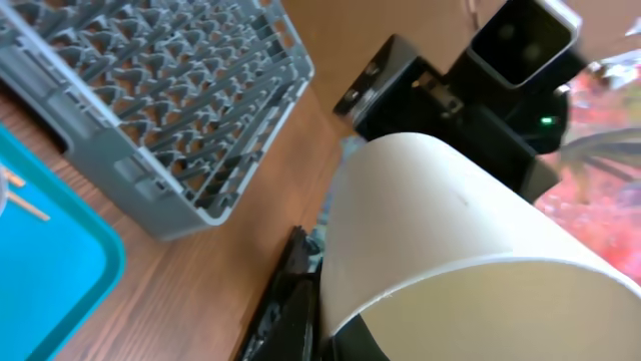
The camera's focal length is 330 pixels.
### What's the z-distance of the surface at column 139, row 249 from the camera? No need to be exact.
42 cm

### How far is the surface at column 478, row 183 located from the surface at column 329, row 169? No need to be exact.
84 cm

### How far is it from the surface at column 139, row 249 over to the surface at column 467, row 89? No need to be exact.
42 cm

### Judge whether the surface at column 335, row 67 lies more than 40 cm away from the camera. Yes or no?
Yes

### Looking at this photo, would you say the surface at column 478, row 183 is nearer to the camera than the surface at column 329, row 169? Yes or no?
Yes

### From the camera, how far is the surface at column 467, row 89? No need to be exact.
22 cm

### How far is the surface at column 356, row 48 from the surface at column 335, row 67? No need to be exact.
8 cm

